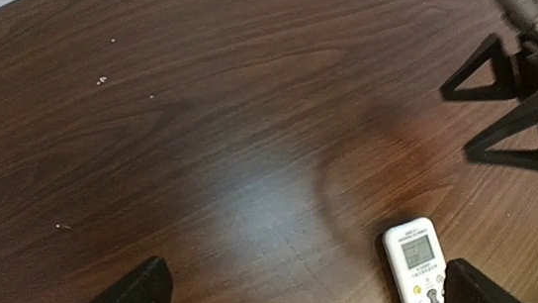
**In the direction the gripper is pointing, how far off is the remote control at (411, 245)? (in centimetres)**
Approximately 12.5 centimetres.

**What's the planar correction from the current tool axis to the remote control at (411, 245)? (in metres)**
Shift 0.090 metres to the right and 0.125 metres down.

